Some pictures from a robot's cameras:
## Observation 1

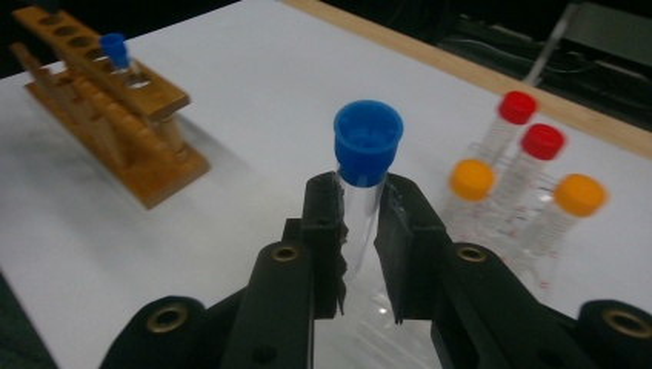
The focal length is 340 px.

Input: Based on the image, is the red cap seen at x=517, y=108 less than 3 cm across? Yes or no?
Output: yes
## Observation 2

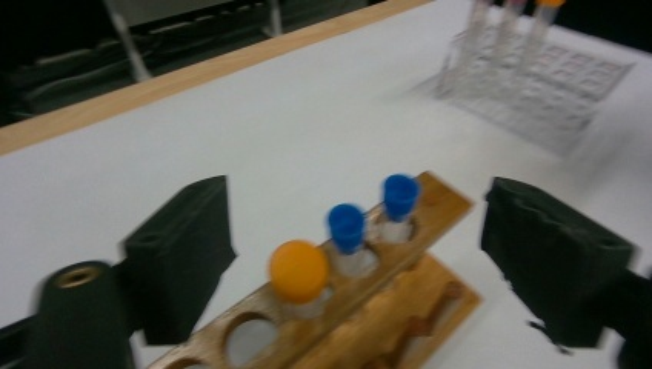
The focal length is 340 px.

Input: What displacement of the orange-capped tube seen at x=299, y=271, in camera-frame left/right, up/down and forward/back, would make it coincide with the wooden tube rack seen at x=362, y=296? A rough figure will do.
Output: 3 cm right / 2 cm down / 4 cm forward
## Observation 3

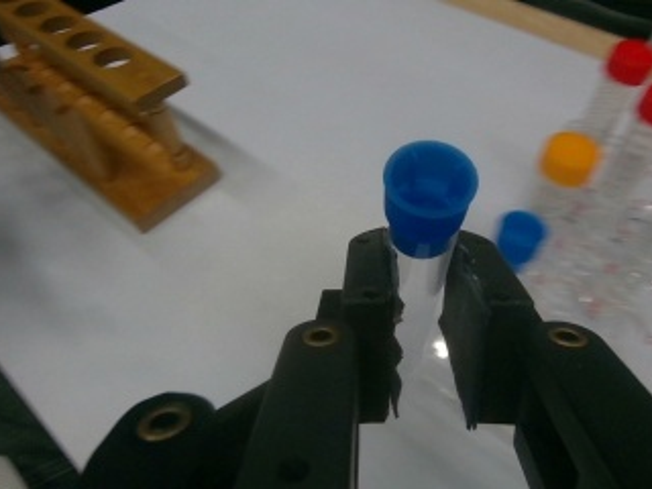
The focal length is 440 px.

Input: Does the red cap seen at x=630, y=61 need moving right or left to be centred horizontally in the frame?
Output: left
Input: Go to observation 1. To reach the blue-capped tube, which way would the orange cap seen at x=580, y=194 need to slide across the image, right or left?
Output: left
